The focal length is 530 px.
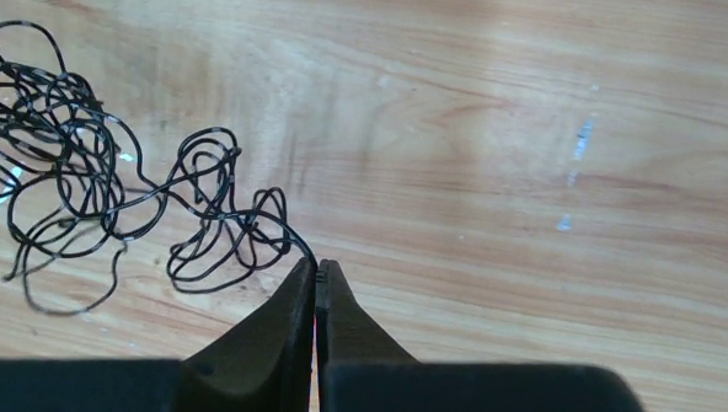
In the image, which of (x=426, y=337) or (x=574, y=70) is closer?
(x=574, y=70)

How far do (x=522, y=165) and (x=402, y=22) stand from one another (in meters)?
0.070

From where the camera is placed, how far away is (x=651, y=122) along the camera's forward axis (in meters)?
0.190

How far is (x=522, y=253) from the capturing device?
0.695 feet

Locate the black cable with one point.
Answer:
[58,165]

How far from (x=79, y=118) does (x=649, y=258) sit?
24.2 cm

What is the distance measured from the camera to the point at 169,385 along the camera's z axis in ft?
0.107

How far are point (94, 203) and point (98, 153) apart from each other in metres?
0.024

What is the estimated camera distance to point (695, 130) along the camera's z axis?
18.8 centimetres

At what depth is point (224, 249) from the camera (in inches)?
9.35

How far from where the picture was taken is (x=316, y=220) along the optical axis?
0.738 feet

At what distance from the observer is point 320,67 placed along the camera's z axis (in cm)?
20.7

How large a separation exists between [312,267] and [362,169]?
85mm

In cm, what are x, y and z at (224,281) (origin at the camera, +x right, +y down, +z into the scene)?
(-6.5, 3.5, 24.2)

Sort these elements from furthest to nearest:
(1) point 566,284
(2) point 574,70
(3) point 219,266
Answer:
(3) point 219,266 > (1) point 566,284 > (2) point 574,70

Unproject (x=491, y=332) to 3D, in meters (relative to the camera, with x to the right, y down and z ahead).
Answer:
(0.053, 0.053, 0.223)

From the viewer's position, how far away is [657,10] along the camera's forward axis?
7.09 inches

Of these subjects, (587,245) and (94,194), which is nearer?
(587,245)
